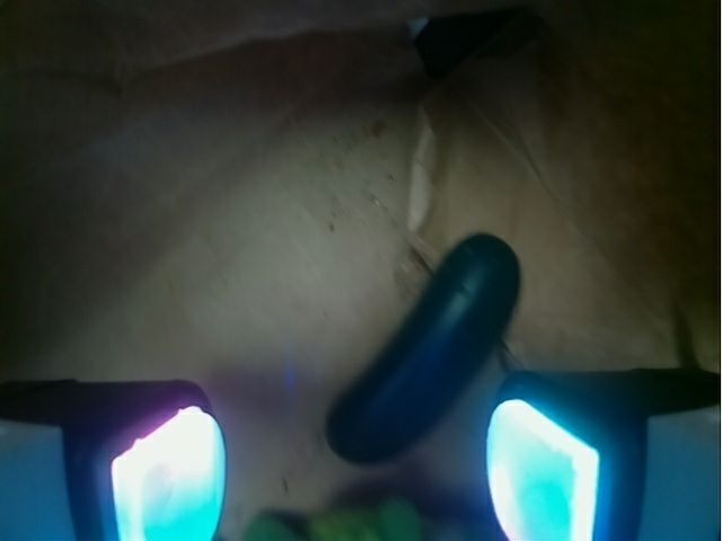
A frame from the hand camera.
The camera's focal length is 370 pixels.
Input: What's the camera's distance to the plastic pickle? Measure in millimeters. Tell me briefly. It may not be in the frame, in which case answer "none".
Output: Roughly 92 millimeters.
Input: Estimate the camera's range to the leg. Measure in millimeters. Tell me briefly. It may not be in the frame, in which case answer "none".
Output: none
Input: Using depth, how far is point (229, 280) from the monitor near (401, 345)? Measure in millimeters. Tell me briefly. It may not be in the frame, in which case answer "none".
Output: none
